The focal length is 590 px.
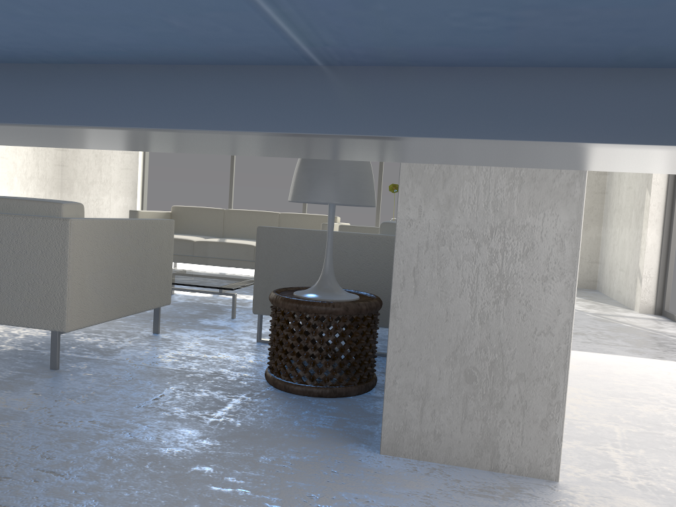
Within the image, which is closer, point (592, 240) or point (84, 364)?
point (84, 364)

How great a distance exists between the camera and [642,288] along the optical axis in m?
4.94

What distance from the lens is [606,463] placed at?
5.61 feet

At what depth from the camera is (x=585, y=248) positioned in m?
6.66

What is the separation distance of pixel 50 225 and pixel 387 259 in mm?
1431

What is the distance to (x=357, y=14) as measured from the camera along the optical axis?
0.22 meters

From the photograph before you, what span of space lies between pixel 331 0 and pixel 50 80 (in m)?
0.21

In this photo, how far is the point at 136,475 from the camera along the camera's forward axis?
1448 millimetres

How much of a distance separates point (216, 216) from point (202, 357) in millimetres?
3279

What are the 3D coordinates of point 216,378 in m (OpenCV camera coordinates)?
(-0.48, 0.49, 2.30)

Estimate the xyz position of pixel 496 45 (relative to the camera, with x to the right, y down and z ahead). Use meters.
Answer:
(0.07, -0.09, 0.25)

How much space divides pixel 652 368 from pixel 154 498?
2585 millimetres

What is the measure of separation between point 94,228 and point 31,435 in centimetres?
94

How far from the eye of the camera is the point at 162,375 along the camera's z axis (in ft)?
7.53

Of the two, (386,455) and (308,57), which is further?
(386,455)

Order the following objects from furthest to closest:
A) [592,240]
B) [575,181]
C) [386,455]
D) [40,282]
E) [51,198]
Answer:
[51,198], [592,240], [40,282], [386,455], [575,181]

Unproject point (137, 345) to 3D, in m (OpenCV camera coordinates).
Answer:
(-0.94, 0.43, 2.75)

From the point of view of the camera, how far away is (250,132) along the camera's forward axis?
1.04 feet

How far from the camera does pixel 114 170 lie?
7.95 m

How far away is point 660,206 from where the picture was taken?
192 inches

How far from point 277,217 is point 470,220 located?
13.6 ft

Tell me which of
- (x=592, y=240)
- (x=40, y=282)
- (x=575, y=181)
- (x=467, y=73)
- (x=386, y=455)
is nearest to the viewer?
(x=467, y=73)

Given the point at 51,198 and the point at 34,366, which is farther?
the point at 51,198
